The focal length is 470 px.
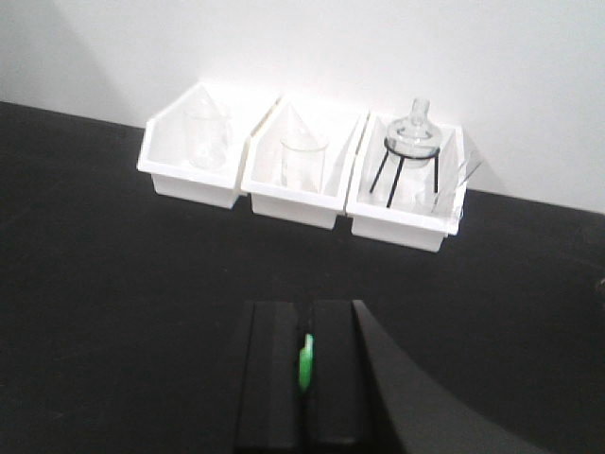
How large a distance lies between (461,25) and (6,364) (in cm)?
73.0

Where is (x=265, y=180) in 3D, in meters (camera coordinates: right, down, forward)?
(-0.057, -0.048, 0.718)

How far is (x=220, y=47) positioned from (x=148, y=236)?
361mm

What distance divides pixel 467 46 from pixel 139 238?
566mm

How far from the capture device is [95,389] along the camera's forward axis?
46.0 centimetres

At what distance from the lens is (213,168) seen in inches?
32.44

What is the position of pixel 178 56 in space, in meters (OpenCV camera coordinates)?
(-0.220, -0.276, 0.836)

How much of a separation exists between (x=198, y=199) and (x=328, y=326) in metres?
0.65

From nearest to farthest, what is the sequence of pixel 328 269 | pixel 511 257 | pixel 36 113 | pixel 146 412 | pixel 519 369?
1. pixel 146 412
2. pixel 519 369
3. pixel 328 269
4. pixel 511 257
5. pixel 36 113

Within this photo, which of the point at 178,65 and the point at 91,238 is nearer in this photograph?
the point at 91,238

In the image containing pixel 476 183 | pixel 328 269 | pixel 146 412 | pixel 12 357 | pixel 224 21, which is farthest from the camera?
pixel 476 183

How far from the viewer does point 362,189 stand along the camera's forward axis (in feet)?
2.47

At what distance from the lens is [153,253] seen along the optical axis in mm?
628

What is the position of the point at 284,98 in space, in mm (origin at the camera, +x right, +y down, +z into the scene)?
(-32, -199, 826)

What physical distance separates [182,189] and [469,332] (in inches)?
17.87

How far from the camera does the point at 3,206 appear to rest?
0.69 meters

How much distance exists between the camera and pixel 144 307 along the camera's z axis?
550 millimetres

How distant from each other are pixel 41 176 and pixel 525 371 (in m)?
0.75

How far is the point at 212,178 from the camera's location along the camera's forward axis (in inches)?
26.90

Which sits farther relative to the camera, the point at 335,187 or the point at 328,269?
the point at 335,187

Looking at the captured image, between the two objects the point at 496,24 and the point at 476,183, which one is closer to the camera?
the point at 496,24

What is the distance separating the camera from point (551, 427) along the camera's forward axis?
1.524ft

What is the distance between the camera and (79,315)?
1.747ft
